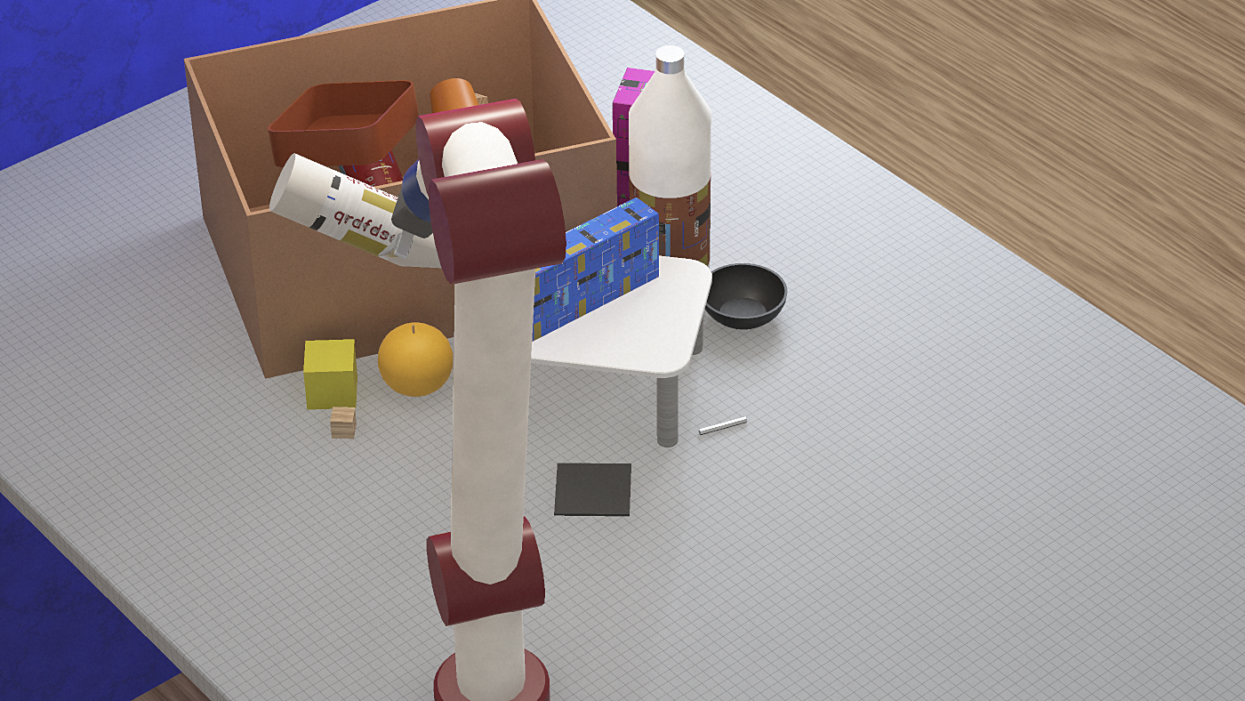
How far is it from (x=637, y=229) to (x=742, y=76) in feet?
1.924

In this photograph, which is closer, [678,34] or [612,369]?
[612,369]

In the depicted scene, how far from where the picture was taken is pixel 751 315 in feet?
11.205

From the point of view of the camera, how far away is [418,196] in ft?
9.420

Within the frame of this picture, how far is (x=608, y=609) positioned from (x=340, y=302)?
1.591 feet

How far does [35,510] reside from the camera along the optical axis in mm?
3195

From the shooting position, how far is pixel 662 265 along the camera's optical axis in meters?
3.317

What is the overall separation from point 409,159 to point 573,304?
455 millimetres

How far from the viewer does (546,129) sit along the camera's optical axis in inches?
140.75

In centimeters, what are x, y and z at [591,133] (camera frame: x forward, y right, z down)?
(337.8, -3.3, -23.4)

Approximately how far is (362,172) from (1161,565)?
96.8 centimetres

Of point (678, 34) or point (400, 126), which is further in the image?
point (678, 34)

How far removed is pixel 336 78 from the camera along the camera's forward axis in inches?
137.87

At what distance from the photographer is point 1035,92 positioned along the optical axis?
5.339 m

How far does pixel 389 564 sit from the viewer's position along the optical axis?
123.10 inches

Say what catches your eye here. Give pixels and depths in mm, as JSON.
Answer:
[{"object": "block", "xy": [330, 374], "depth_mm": 3278}, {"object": "bottle", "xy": [344, 210], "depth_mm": 2976}]

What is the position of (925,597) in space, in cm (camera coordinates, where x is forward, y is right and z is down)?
(308.3, 29.9, 24.4)

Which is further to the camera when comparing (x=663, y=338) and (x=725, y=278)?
(x=725, y=278)
